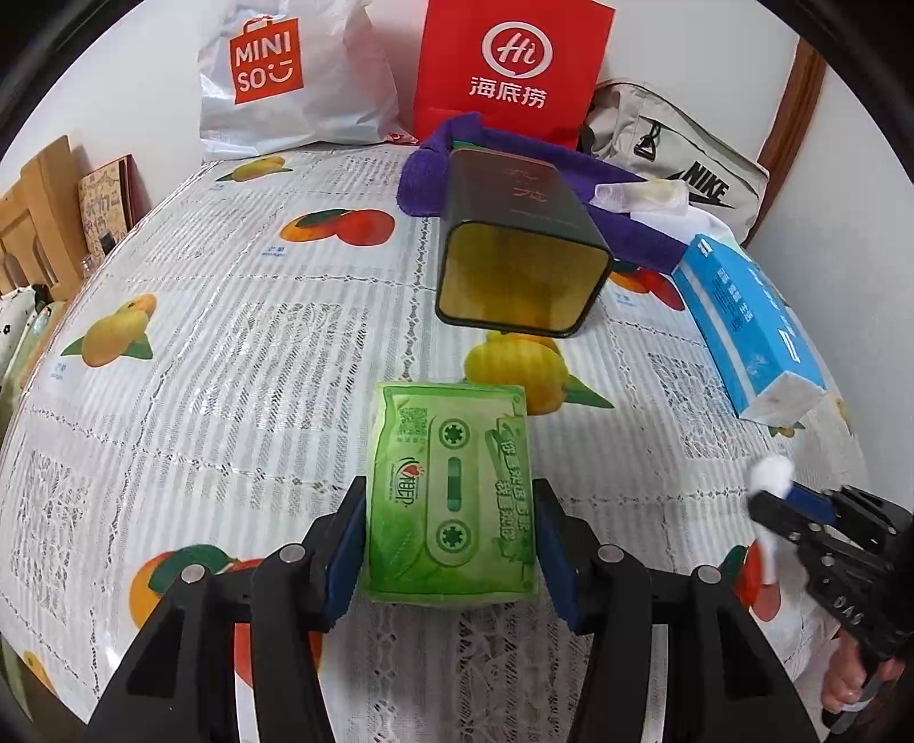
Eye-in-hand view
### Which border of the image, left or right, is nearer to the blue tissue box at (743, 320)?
Right.

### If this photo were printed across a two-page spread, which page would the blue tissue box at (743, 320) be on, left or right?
Right.

